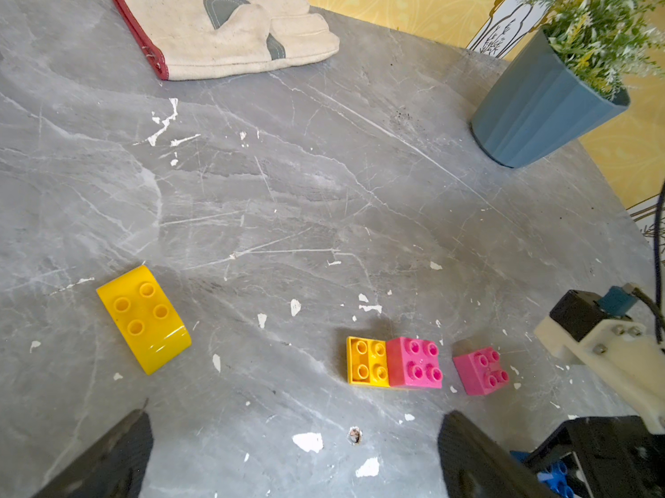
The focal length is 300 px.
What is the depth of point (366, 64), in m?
0.432
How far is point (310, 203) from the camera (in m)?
0.293
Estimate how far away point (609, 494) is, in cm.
16.4
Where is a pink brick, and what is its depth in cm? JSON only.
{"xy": [411, 354], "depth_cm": 21.6}
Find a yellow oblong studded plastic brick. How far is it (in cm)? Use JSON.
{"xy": [150, 325], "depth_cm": 18.4}
